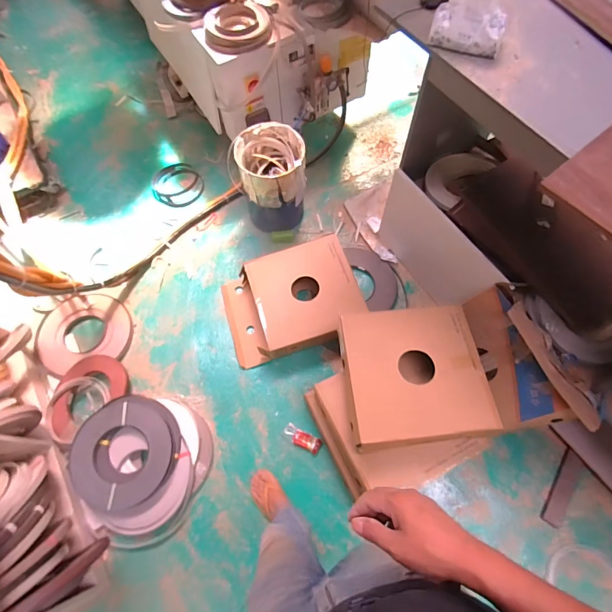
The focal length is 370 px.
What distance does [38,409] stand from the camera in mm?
1370

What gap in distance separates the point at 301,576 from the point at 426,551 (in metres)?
0.366

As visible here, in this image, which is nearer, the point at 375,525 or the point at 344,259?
the point at 375,525

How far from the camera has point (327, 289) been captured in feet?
5.009

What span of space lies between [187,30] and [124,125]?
72.9 cm

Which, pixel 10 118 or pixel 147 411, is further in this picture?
pixel 10 118

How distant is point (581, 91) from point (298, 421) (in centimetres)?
129.9

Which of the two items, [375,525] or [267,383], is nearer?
[375,525]

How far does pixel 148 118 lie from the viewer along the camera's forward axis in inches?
79.91

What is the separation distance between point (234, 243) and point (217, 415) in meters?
0.792

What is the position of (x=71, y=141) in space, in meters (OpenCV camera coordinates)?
(-1.235, -0.867, 1.970)

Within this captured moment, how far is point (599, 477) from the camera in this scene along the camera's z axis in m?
1.294

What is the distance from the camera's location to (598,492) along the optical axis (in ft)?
4.233

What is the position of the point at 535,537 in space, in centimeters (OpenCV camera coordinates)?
(76.9, 77.4, 125.5)

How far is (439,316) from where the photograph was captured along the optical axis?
4.173 ft

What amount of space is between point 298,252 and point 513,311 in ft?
2.731

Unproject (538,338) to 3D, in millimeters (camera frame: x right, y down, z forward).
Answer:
(695, 97, 1120)

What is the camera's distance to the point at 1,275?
0.945m

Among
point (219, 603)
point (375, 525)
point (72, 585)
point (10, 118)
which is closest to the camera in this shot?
point (375, 525)

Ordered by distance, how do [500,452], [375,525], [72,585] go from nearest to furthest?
[375,525] → [72,585] → [500,452]

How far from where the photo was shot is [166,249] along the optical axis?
1738mm

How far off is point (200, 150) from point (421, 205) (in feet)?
4.043

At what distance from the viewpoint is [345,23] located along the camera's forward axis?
146.2 centimetres
